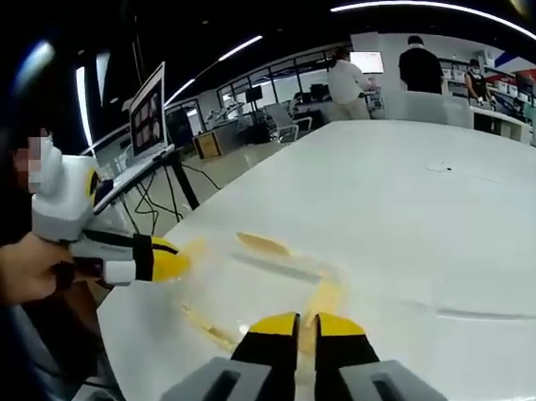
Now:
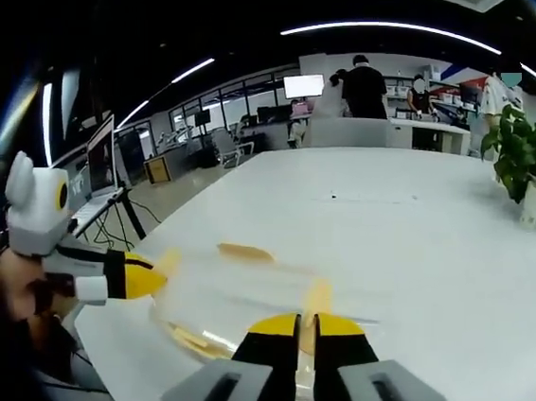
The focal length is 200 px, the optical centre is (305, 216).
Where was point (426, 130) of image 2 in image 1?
[486, 117]
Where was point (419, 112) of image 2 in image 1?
[479, 98]
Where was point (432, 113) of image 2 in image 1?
[490, 100]
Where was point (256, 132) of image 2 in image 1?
[311, 109]
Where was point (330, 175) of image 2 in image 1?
[427, 147]
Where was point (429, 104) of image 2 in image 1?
[486, 91]
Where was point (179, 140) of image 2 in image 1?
[229, 117]
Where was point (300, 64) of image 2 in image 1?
[352, 43]
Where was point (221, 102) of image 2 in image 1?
[271, 80]
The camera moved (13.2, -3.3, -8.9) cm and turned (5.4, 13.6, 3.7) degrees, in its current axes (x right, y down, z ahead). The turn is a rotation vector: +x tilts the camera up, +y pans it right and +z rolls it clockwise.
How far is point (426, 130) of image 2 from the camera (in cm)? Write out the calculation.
Same point in image 1: (486, 117)
Lens distortion: too large to triangulate
Depth by eye ≈ 232.0 cm
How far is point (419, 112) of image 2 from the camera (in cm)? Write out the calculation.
Same point in image 1: (479, 98)
Lens distortion: too large to triangulate
Depth by eye ≈ 237.4 cm
